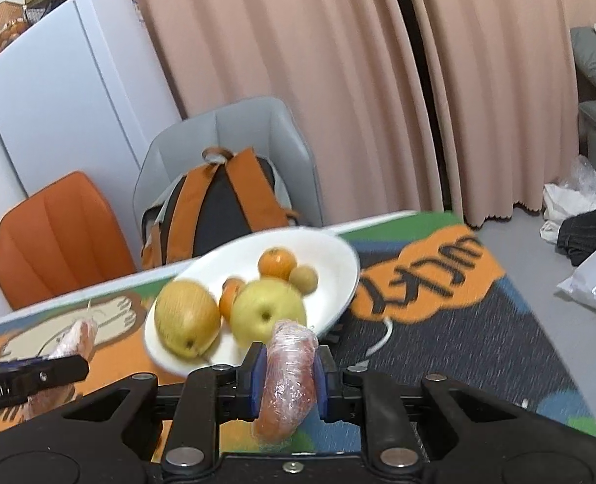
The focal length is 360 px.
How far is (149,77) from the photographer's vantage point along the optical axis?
3.758 feet

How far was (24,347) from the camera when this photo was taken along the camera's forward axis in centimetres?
42.6

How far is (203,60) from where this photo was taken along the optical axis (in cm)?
130.7

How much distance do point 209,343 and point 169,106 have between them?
1.227 meters

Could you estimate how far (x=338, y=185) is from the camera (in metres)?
1.517

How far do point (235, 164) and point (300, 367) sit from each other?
25.83 inches

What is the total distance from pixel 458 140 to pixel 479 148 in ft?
0.356

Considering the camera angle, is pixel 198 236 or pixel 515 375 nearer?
pixel 515 375

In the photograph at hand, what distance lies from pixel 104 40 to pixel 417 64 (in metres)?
1.150

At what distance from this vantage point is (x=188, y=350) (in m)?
0.274

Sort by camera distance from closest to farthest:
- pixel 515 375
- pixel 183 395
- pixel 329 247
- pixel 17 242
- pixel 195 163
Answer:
1. pixel 183 395
2. pixel 515 375
3. pixel 329 247
4. pixel 195 163
5. pixel 17 242

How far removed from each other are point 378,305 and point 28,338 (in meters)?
0.523

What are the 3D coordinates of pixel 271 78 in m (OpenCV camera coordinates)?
(-0.102, -0.655, 1.360)

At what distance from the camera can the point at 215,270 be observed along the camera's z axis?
1.282 ft

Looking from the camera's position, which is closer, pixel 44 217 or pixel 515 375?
pixel 515 375

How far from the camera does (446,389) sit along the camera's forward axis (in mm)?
82

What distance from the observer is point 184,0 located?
1.180 metres

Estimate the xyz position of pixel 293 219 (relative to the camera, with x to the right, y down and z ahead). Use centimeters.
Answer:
(-0.8, -4.4, 71.3)

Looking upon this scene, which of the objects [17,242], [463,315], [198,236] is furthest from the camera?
[17,242]

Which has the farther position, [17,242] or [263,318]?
[17,242]

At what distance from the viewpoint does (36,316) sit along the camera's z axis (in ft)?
1.661

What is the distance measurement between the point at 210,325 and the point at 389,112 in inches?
51.67

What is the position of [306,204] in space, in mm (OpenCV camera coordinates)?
(16, -76, 730)
